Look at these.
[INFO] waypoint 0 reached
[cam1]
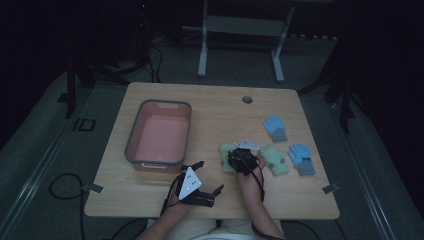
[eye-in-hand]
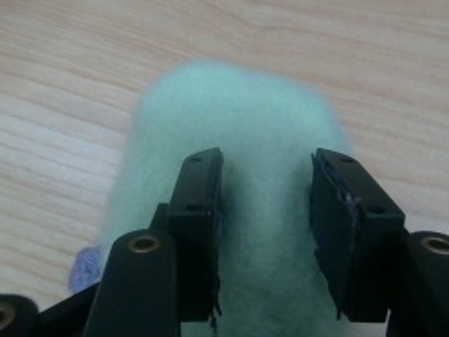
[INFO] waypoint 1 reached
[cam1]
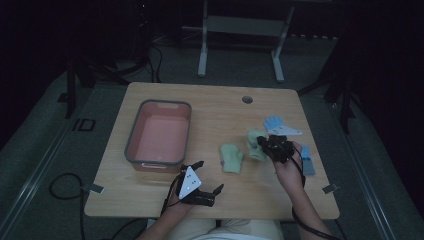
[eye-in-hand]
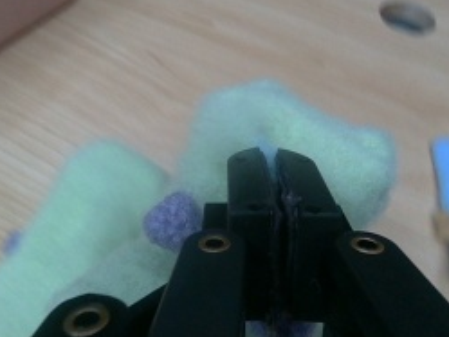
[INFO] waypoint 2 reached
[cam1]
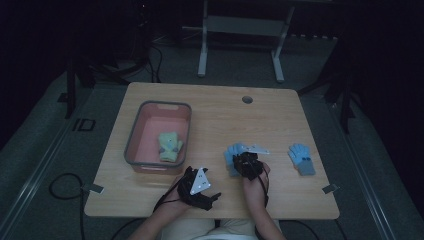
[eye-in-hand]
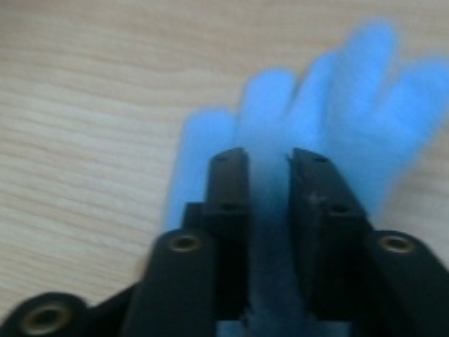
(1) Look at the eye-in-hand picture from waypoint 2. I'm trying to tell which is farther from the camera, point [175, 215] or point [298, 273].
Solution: Point [175, 215]
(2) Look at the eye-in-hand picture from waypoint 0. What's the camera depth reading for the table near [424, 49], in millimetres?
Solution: 163 mm
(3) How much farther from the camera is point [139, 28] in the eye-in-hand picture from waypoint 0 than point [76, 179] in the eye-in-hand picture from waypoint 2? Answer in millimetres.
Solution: 24 mm
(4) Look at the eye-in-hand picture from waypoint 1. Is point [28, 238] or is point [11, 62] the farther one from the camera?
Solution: Point [11, 62]
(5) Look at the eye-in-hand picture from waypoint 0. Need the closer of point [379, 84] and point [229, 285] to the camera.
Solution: Point [229, 285]
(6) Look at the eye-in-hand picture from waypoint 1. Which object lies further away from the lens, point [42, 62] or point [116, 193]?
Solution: Point [42, 62]
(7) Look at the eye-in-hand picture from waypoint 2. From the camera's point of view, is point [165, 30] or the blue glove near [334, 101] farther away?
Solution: Point [165, 30]
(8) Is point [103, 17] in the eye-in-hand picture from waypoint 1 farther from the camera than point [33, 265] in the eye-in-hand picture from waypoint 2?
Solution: Yes
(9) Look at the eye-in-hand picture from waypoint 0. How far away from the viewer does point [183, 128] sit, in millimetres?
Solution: 101 mm
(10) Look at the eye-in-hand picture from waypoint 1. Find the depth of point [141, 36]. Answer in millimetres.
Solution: 311 mm
